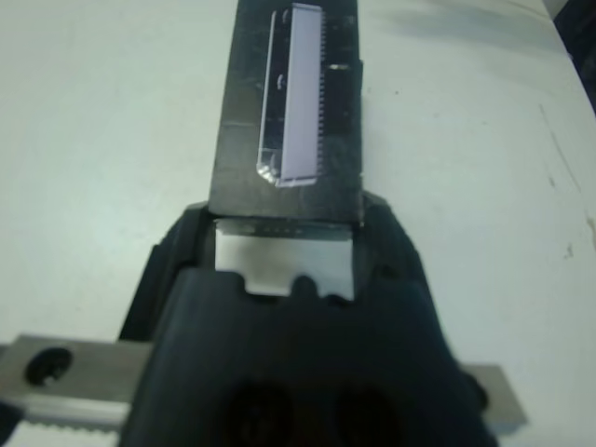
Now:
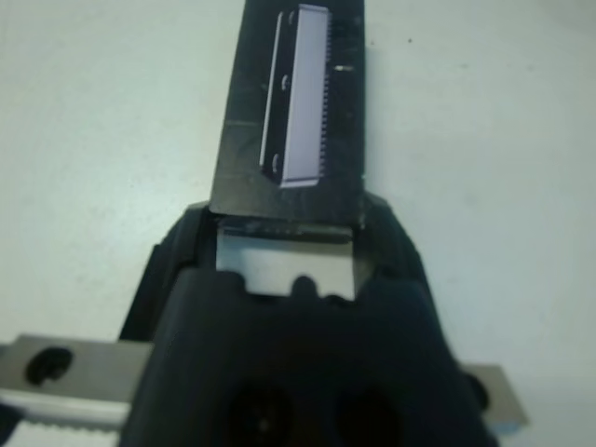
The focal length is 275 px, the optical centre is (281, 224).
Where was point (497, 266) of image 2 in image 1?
[447, 232]
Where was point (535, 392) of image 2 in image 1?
[471, 319]
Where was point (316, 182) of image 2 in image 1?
moved
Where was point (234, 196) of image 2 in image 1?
moved
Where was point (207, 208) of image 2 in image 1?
on the gripper
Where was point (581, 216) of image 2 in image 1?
[511, 210]
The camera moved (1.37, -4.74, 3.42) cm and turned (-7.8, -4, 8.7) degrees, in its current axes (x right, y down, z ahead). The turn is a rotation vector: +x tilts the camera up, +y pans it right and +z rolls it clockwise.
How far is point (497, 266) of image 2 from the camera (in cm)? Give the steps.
Same point in image 1: (447, 232)
Lens distortion: small
Without the rotation = (447, 232) rotated by (7.8, 4, -8.7) degrees = (473, 166)
Parallax in y = 166 - 266 = -100 px
Pixels from centre = 166 - 224 = -58 px
Depth = (focal length * move down - pixels from centre * move ahead) / parallax = (275 * (-4.74) - (-58) * 3.42) / (-100) = (-1303.5 - (-198.36)) / (-100) = -1105.14 / (-100) = 11.1 cm
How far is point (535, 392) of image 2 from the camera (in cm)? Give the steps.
Same point in image 1: (471, 319)
Lens distortion: too large to triangulate
Depth by eye: about 9.5 cm
